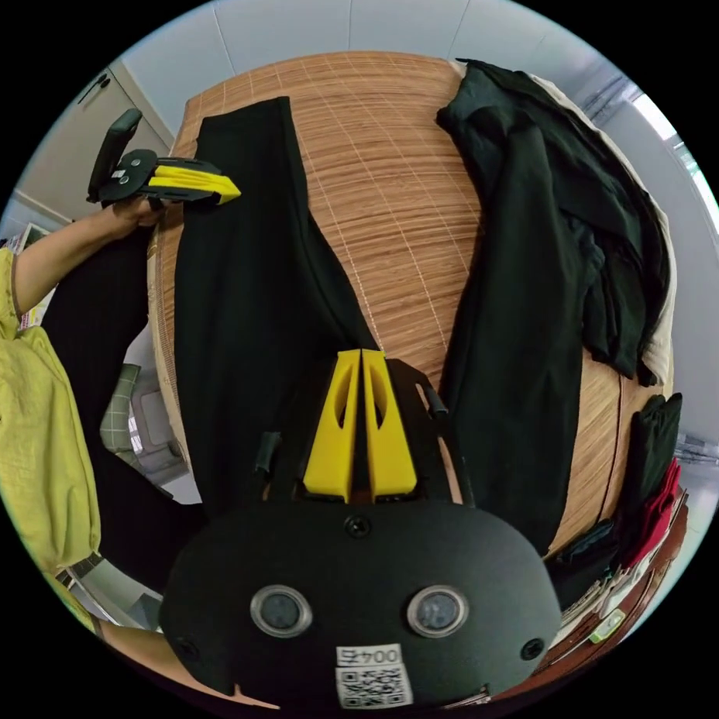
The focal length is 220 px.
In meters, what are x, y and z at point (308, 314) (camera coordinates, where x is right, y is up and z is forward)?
(-0.050, 0.045, 0.207)

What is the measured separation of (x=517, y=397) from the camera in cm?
21.7

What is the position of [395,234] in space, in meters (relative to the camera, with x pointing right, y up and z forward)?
(0.041, 0.147, 0.227)

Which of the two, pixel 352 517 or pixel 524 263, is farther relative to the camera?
pixel 524 263

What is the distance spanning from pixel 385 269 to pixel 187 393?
0.27m

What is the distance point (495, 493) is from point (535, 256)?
1.023 feet

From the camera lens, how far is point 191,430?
20.3cm

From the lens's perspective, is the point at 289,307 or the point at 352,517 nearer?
the point at 352,517

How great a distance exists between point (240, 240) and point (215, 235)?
42 millimetres

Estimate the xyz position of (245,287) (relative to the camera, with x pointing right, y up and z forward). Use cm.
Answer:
(-12.6, 7.9, 21.0)

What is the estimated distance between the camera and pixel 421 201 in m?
0.23

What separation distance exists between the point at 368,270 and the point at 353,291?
30mm

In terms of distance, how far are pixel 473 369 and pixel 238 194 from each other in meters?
0.35

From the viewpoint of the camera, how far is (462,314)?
0.22 meters

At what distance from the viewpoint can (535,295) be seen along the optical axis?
20.0 centimetres

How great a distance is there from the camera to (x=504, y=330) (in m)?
0.21

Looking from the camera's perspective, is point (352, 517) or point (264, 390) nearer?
point (352, 517)

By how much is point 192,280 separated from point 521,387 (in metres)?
0.42

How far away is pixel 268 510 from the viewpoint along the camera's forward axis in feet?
0.15

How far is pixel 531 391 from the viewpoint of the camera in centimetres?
21.6

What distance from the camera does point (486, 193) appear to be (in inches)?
8.33
